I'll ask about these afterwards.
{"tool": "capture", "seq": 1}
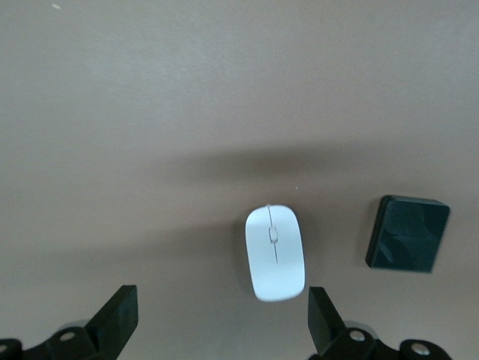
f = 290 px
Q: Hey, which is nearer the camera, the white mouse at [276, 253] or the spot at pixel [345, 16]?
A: The spot at pixel [345, 16]
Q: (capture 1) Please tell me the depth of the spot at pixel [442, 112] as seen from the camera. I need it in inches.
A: 11.7 inches
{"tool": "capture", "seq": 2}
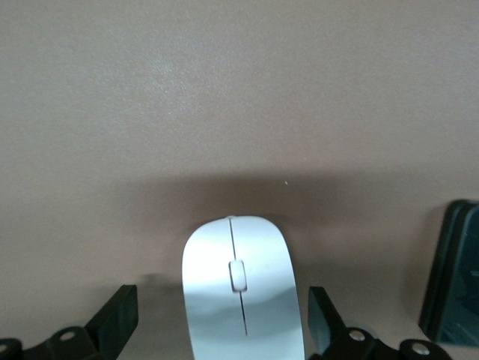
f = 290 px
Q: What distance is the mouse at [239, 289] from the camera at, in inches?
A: 5.9 inches
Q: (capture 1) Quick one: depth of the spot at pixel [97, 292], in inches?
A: 13.0 inches
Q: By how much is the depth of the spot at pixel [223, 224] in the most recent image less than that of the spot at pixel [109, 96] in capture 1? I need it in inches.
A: 4.7 inches
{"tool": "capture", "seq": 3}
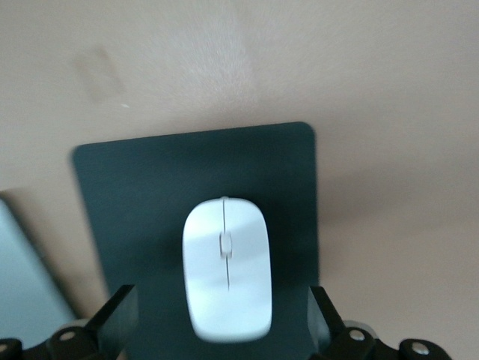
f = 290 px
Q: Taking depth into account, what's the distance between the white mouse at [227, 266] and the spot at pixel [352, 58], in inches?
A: 6.0 inches
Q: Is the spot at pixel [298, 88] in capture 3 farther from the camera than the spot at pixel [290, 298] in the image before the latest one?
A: Yes
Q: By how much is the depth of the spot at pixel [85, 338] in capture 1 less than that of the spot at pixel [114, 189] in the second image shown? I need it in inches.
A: 1.9 inches
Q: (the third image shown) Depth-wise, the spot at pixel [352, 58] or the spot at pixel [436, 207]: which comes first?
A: The spot at pixel [352, 58]
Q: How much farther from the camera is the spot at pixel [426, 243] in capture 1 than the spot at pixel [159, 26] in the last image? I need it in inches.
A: 6.1 inches
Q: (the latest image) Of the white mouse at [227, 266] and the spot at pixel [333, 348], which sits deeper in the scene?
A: The white mouse at [227, 266]
